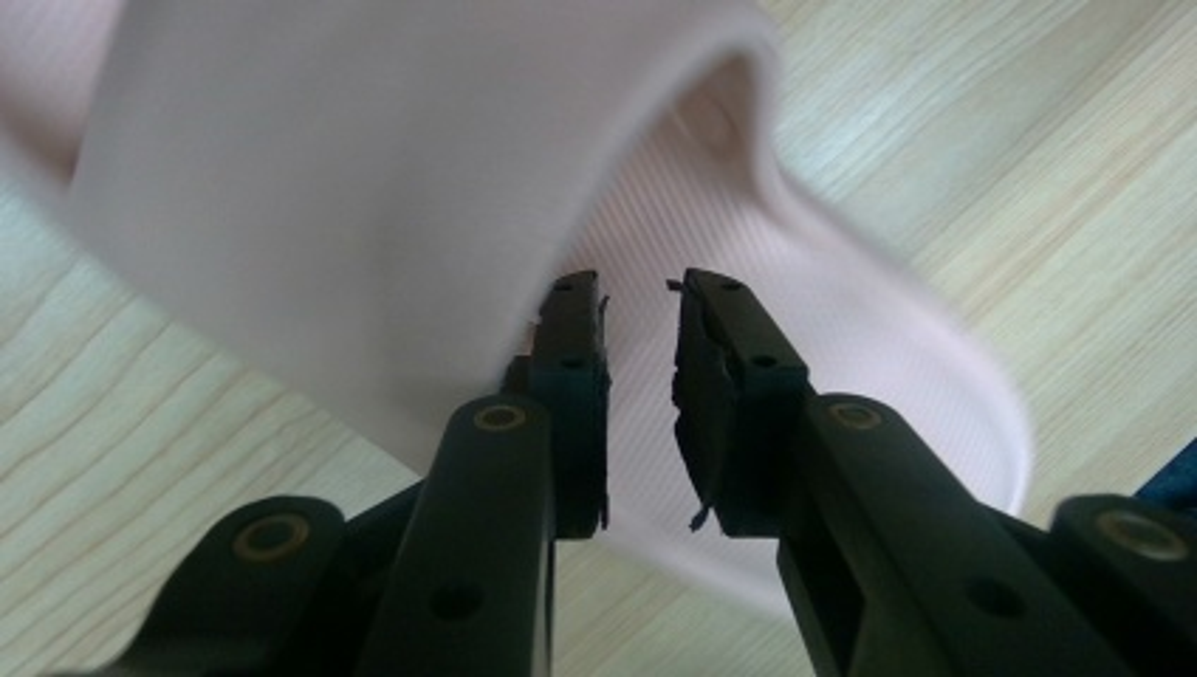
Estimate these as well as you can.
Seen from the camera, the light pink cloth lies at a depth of 14.1 cm.
